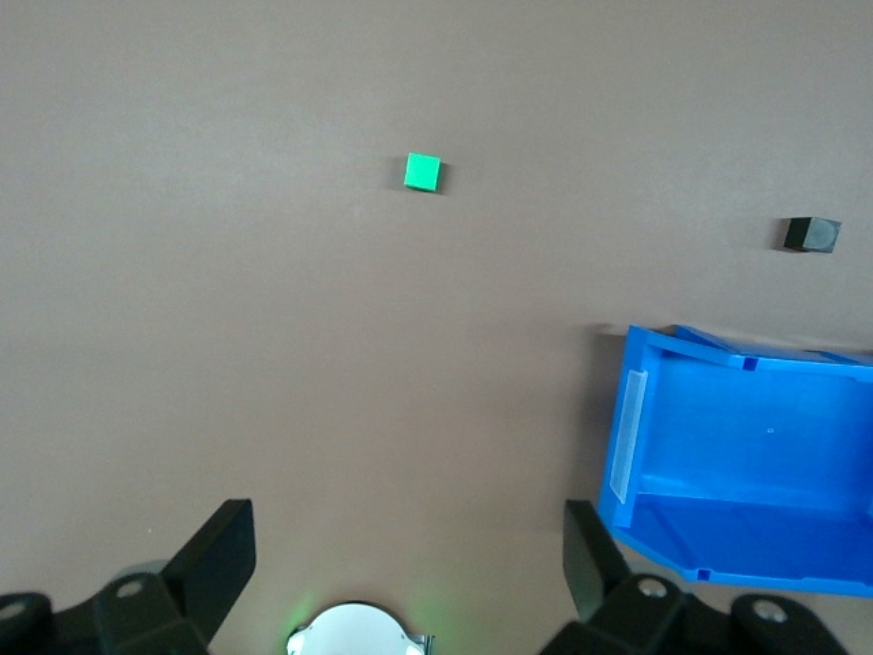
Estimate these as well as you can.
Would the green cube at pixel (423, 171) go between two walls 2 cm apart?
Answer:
no
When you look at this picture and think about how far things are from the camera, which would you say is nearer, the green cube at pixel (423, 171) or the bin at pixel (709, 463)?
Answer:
the green cube
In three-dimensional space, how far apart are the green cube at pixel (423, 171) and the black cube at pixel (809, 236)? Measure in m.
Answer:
approximately 0.430 m
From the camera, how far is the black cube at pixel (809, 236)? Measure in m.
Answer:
approximately 0.576 m
